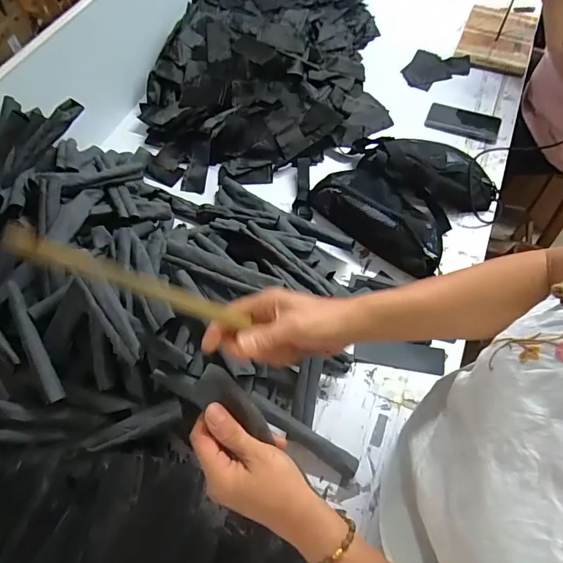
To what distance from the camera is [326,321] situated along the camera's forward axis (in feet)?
1.273

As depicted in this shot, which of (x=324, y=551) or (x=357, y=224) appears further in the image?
(x=357, y=224)

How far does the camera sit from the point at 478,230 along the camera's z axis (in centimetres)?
86.5

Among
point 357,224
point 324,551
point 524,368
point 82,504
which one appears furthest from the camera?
point 357,224

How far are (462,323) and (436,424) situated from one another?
104mm

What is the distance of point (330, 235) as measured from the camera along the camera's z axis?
0.797 m

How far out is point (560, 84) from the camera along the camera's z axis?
3.479 feet

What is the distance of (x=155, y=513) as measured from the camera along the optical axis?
1.782ft

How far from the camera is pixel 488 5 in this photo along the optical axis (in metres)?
1.318

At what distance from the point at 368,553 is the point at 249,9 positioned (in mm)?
1247

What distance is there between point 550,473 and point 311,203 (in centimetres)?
71.7

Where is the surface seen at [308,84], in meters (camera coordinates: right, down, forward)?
(0.066, -0.479, 1.020)

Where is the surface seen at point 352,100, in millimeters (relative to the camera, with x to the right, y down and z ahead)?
(176, -449, 1040)

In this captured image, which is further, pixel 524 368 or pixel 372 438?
pixel 372 438

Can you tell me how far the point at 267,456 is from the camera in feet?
1.148

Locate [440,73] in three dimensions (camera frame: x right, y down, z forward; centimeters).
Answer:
(42.8, -55.9, 112.8)

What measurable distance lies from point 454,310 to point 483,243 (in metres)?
0.522

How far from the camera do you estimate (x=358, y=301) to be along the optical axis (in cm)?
41.4

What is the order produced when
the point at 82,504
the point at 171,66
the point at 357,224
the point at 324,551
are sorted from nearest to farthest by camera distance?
the point at 324,551
the point at 82,504
the point at 357,224
the point at 171,66

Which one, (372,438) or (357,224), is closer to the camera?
(372,438)

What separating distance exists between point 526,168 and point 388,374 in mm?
896

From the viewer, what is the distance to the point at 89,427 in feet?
1.995

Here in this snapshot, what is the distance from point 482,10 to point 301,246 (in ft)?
3.640
